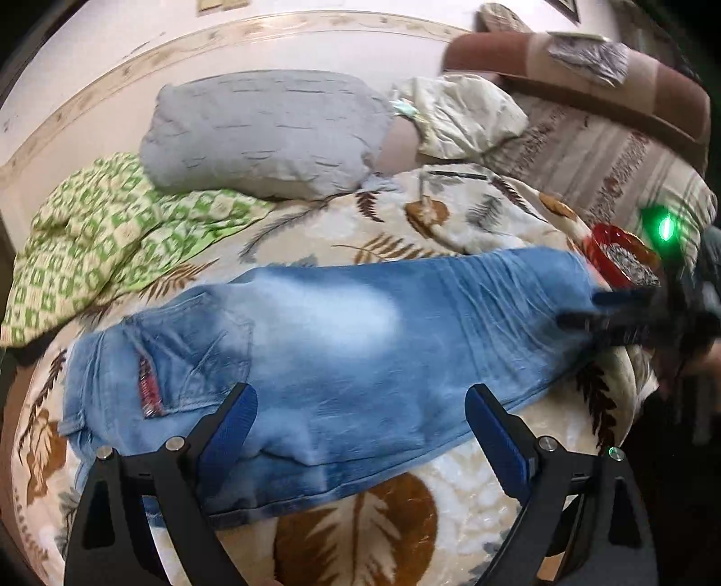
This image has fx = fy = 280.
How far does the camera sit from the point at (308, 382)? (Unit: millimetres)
205 mm
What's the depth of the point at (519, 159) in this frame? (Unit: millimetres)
574 mm
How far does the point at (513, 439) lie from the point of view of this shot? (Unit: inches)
2.8 in
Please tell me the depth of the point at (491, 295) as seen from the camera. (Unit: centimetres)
26.2 cm
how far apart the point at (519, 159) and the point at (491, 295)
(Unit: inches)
22.9 in
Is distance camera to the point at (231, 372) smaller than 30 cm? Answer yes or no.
Yes
